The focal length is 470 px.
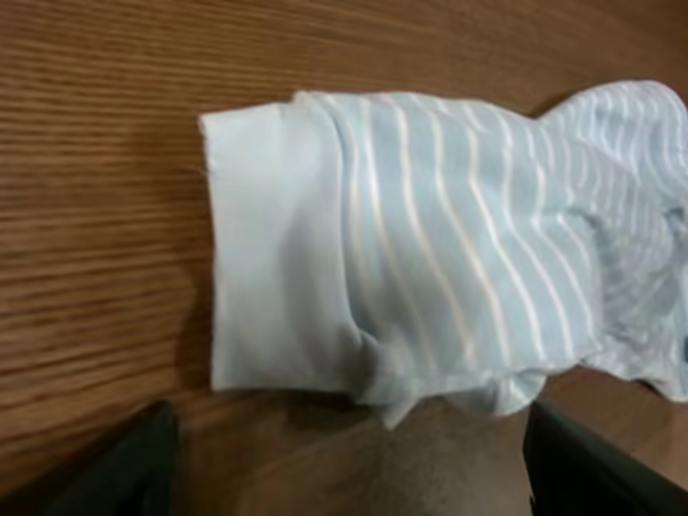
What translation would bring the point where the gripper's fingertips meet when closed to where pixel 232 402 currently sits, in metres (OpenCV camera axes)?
(-0.028, 0.000, 0.016)

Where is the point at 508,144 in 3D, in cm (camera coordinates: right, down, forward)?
(5.0, -3.5, 14.0)

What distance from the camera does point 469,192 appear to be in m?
0.129

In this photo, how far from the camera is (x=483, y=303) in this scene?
11.6 centimetres

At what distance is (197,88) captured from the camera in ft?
0.386

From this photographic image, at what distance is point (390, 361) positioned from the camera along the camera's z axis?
0.356ft

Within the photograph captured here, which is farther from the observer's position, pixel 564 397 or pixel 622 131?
pixel 622 131

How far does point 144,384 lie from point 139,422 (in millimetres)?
19

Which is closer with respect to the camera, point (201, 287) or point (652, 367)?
point (201, 287)

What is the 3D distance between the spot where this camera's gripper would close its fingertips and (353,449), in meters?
0.039

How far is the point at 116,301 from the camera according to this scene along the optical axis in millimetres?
101

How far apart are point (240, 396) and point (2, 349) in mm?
49

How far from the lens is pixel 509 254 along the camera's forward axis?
12.6 cm

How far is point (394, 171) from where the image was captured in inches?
4.78

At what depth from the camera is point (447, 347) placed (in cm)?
11.2

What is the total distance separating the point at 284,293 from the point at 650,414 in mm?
223

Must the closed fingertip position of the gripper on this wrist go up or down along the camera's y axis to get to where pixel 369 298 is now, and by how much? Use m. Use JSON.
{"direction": "up", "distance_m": 0.024}

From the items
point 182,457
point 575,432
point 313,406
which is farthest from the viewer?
point 313,406

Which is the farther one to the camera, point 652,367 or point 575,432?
point 652,367

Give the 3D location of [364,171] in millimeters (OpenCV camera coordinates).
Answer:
(5, -22, 118)

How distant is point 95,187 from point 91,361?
0.122ft

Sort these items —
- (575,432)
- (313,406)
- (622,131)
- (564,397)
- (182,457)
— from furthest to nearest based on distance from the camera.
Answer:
1. (622,131)
2. (564,397)
3. (313,406)
4. (182,457)
5. (575,432)

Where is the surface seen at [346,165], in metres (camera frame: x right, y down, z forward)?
(0.001, -0.023, 0.114)

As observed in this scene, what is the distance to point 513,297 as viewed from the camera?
0.390 feet

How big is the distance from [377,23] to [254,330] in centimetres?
11.3

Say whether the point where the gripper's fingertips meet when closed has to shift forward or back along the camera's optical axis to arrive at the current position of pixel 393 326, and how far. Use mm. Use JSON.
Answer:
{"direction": "forward", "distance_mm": 18}

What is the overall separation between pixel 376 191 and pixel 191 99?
2.02 inches
